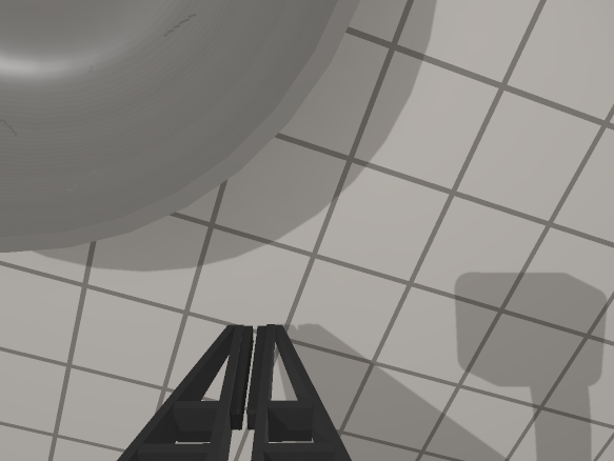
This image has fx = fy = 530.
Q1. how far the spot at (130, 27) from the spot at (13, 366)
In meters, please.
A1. Around 0.096 m.

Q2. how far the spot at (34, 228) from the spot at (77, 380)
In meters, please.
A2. Around 0.068 m.

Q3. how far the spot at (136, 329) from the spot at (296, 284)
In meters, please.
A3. Around 0.044 m.

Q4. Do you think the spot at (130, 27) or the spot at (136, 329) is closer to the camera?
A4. Closer: the spot at (130, 27)

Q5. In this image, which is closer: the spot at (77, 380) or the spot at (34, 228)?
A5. The spot at (34, 228), it seems.

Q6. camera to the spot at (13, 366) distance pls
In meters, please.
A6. Close to 0.143 m.

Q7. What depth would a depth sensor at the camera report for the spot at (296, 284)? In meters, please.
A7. Depth: 0.133 m.

